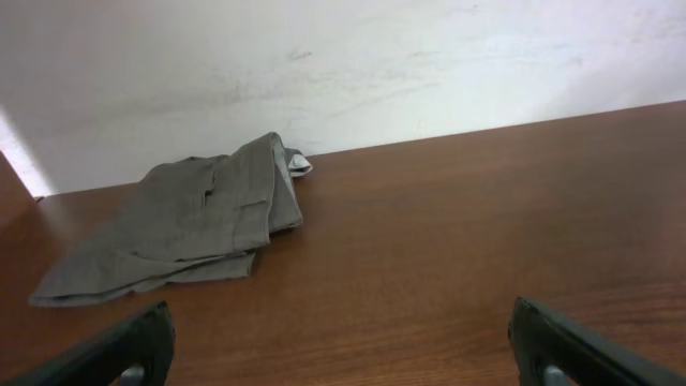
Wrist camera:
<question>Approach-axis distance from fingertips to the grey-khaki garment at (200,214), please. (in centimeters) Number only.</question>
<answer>29.5</answer>
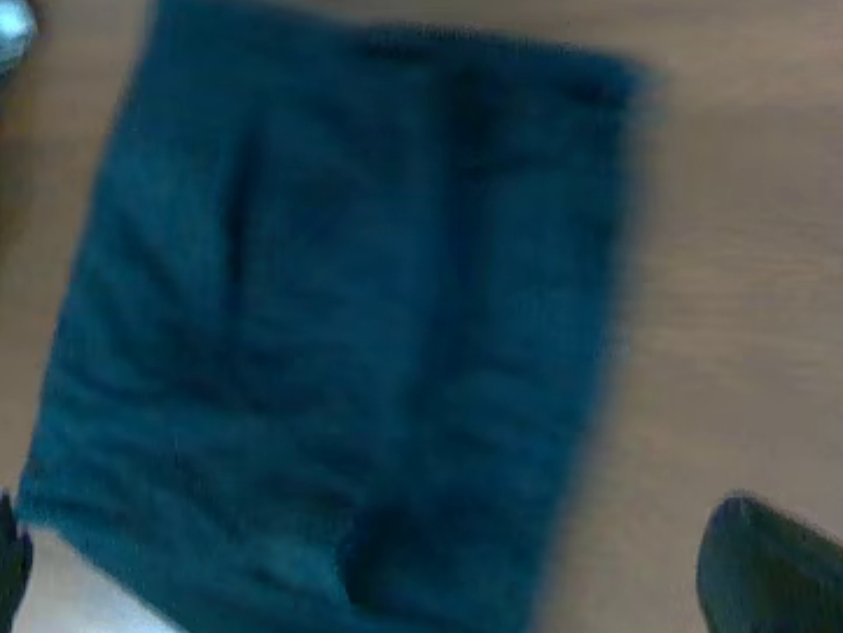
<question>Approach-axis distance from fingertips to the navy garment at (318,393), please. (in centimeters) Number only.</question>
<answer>21.2</answer>
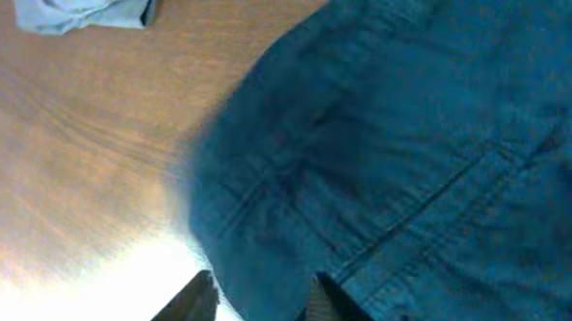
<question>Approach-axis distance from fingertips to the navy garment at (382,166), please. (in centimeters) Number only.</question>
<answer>7.8</answer>
